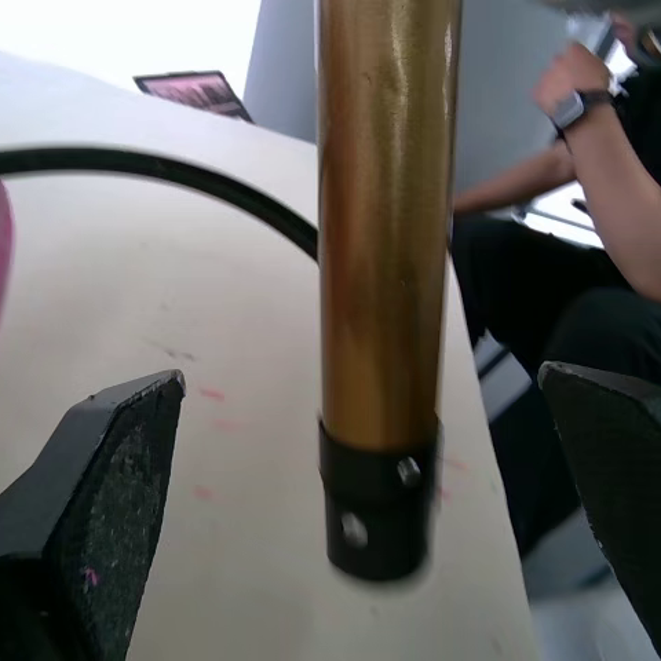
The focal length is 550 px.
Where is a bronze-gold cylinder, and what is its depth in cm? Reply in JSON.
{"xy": [382, 207], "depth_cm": 9.0}
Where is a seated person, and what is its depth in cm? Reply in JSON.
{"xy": [643, 181], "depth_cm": 69.7}
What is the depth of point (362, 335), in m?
0.096
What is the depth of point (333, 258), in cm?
9.4
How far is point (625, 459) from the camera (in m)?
0.078
